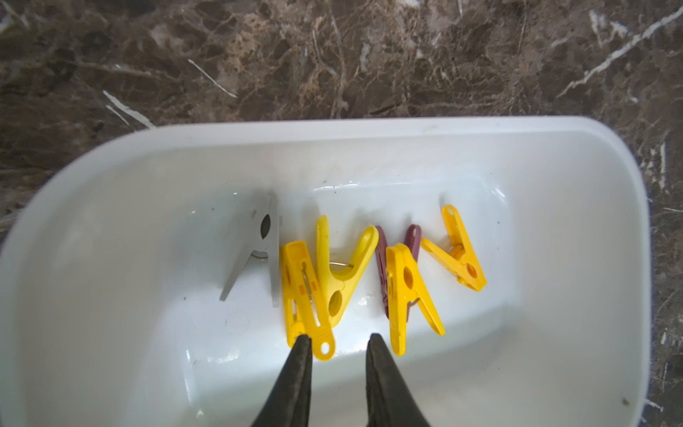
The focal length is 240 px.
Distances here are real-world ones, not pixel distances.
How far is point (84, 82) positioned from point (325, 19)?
0.408 feet

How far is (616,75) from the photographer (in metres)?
0.197

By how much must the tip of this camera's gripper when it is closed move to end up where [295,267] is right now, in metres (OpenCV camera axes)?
(-0.022, -0.025, 0.028)

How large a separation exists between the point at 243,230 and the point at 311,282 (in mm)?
45

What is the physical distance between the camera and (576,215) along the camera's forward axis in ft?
0.439

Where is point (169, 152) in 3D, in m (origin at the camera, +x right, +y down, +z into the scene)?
(-0.047, -0.016, 0.066)

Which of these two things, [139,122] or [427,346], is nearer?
[139,122]

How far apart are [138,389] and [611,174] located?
230 millimetres

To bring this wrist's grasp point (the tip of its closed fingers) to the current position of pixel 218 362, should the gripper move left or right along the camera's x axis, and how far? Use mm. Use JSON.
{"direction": "left", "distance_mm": 65}

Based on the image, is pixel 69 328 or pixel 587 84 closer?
pixel 69 328

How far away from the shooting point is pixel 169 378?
0.385ft

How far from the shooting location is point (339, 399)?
0.479 feet

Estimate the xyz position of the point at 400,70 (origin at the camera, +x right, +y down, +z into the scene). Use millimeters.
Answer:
(39, -84, 150)

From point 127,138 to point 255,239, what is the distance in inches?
2.60

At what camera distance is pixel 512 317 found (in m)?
0.173

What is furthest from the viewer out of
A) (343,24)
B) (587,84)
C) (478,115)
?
(587,84)

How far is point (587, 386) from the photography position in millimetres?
133

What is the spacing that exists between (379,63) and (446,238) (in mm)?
113

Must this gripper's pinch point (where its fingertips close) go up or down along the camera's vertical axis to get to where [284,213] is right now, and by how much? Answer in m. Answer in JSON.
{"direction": "up", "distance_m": 0.051}

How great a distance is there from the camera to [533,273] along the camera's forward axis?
16.3 cm

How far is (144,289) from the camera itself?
105 mm

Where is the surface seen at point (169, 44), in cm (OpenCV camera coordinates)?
(-8.5, -8.0, 12.0)

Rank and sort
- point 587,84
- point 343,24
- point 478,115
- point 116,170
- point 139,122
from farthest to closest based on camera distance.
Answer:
1. point 587,84
2. point 478,115
3. point 343,24
4. point 139,122
5. point 116,170

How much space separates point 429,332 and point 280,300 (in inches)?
3.99

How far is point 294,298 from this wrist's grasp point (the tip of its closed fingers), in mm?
36

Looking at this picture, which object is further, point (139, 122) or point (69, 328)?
point (139, 122)

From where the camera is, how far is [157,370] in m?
0.111
